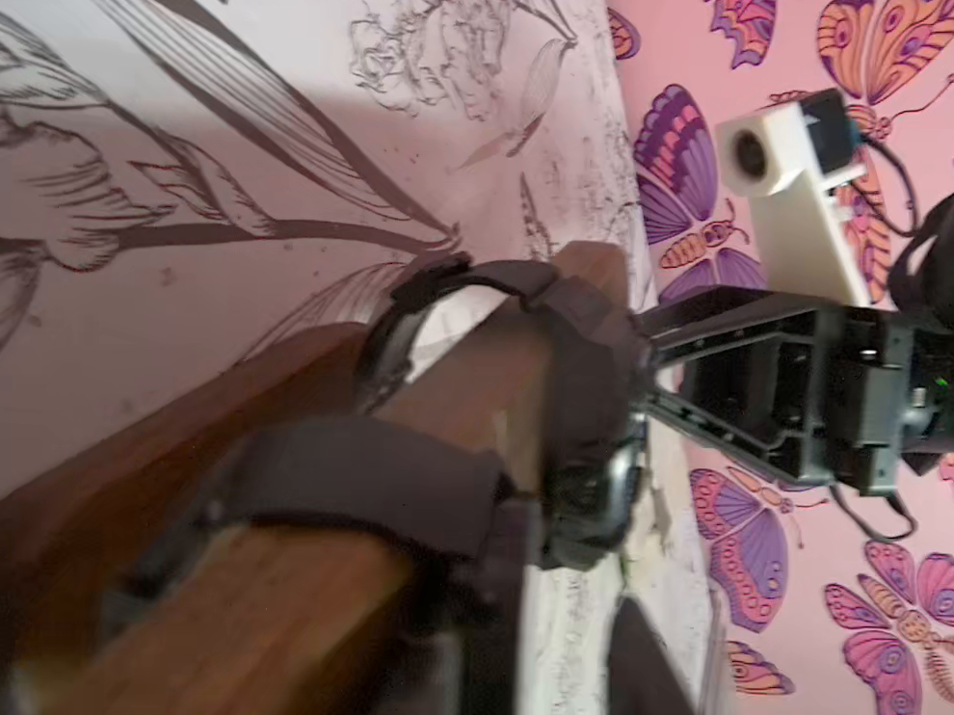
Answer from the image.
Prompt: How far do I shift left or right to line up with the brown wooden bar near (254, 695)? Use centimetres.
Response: left by 2.7 centimetres

